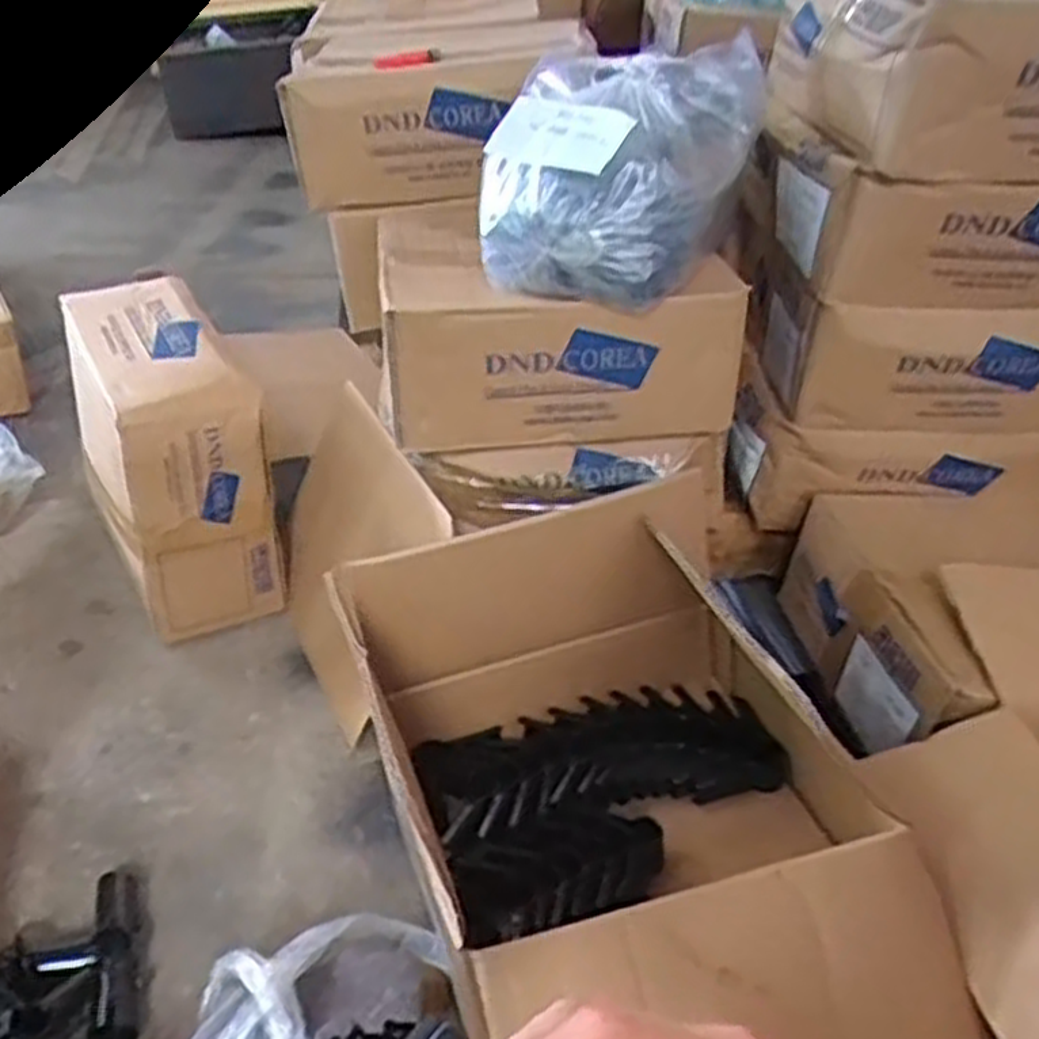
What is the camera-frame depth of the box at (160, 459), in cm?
111.2
